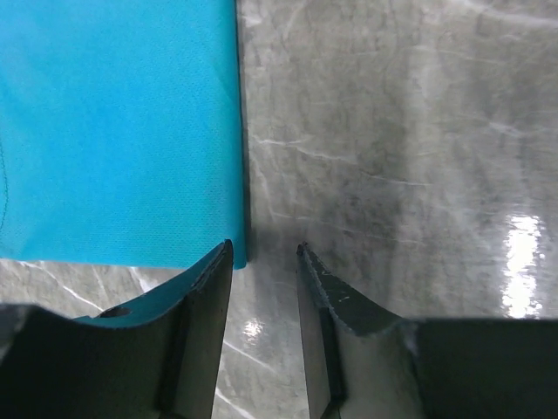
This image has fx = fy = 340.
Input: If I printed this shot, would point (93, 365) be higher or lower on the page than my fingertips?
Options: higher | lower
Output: lower
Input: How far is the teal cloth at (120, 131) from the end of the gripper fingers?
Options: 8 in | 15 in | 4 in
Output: 4 in
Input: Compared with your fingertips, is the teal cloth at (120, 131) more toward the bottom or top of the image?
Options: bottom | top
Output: top
